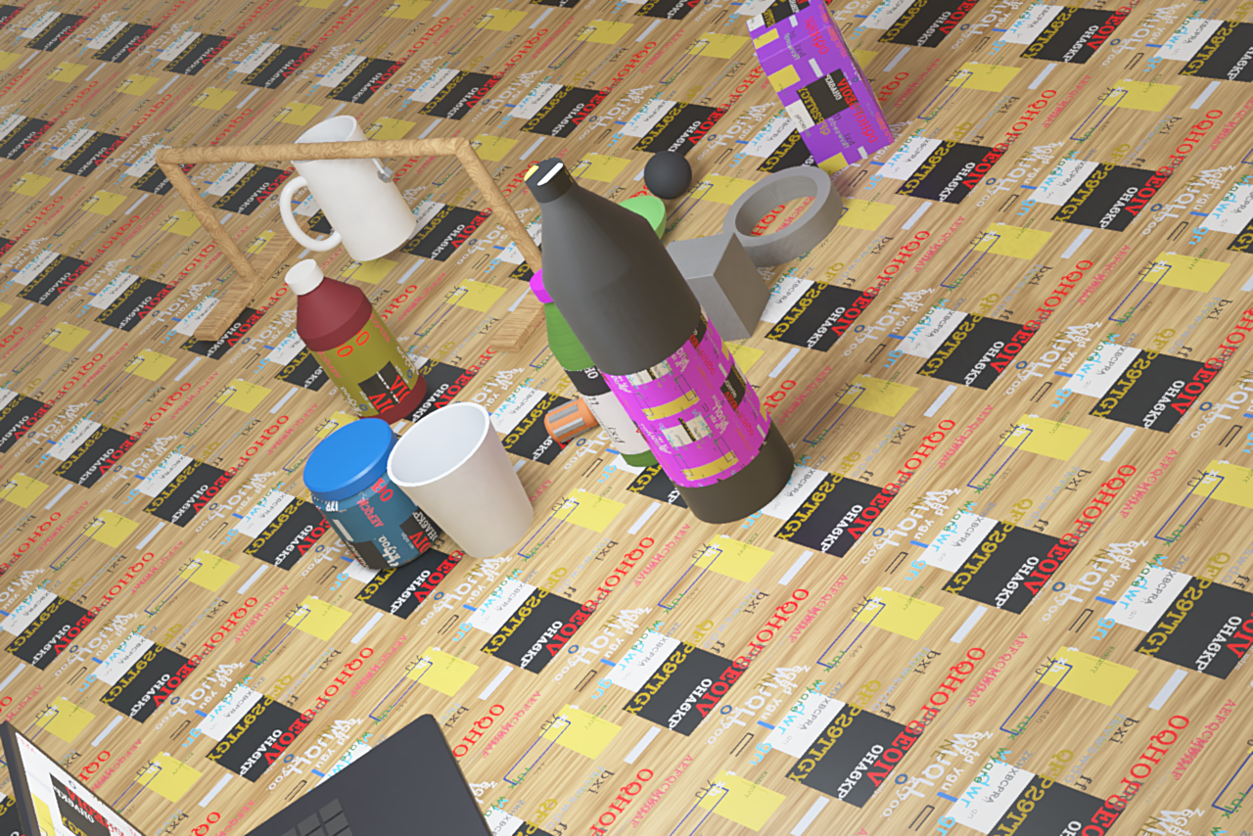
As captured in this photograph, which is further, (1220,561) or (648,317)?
(648,317)

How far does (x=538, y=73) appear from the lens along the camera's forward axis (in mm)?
2785

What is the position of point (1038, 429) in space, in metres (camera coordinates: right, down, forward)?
(0.292, 0.008, 2.006)

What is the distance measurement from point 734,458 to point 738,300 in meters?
0.226

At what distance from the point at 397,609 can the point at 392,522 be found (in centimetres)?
6.9

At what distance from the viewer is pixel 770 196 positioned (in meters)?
2.385

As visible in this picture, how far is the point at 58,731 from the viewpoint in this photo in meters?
2.335

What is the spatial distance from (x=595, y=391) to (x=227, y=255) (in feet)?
2.226

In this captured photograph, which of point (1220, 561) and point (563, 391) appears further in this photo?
point (563, 391)

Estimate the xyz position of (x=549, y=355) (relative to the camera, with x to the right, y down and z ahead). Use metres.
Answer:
(-0.065, -0.053, 2.393)

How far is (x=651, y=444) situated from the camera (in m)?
2.075

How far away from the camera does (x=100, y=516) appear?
2563 millimetres

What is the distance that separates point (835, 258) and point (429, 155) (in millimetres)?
367

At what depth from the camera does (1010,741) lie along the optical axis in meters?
1.791

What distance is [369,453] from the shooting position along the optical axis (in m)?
2.230

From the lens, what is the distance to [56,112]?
10.866 ft

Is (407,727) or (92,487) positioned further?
(92,487)
